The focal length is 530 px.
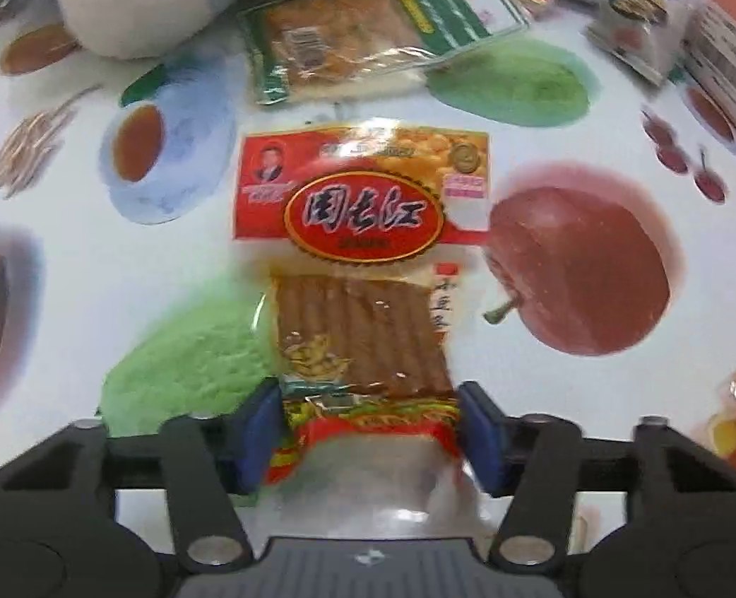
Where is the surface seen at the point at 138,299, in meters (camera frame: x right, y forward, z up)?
(-0.088, 0.189, -0.001)

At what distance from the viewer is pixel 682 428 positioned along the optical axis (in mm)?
168

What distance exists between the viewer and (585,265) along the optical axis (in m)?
0.208

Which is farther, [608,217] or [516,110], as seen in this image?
[516,110]

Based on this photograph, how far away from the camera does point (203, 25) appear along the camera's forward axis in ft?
0.847

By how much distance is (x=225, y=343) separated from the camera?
0.592 ft

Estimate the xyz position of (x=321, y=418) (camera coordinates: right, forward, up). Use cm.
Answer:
(-1.3, 14.7, -3.4)

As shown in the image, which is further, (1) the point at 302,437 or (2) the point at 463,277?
(2) the point at 463,277

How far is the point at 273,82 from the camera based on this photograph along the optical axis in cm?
25.1

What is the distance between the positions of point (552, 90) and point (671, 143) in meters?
0.076

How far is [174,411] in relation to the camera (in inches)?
6.52

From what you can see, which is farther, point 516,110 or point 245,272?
point 516,110

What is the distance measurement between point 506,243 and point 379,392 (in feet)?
0.312

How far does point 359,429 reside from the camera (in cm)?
14.9

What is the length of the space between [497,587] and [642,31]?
32.6 centimetres

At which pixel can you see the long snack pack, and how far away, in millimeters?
[363,278], 175 millimeters

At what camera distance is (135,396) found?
6.60 inches

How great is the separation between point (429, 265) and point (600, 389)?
7.8 centimetres
